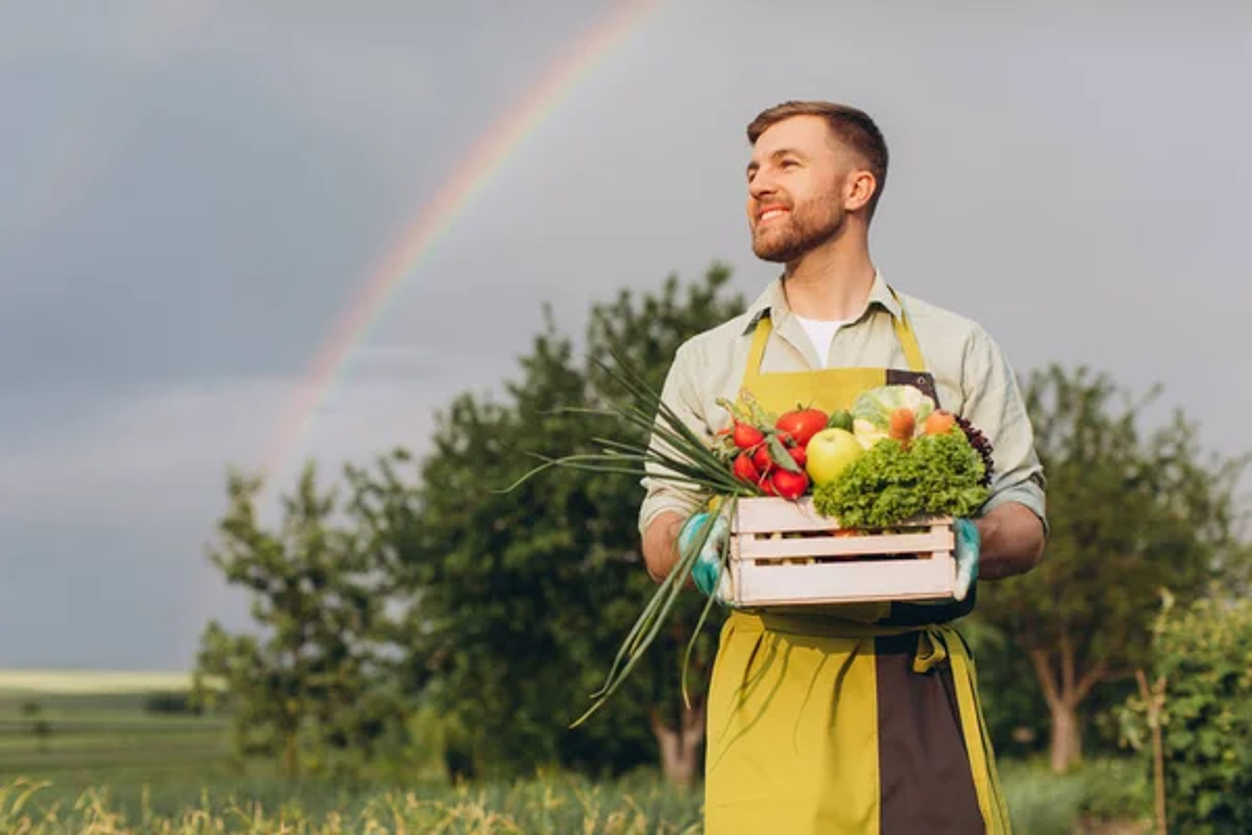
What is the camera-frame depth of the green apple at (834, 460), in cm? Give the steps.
Opposite edges: (806, 471), (856, 436)
Real size across the line of sight ≈ 12.2 cm
Apparent size = √((856 - 806)² + (471 - 436)²) = 61 px
Focal length ≈ 1480 px
Distance from the camera = focal length × real size / apparent size = 1480 × 12.2 / 61 = 296.0 cm
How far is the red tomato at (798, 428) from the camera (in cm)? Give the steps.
Opposite edges: (775, 425), (827, 425)
Real size across the line of sight ≈ 10.7 cm
Apparent size = 827 - 775 = 52 px
Distance from the camera = focal length × real size / apparent size = 1480 × 10.7 / 52 = 304.5 cm
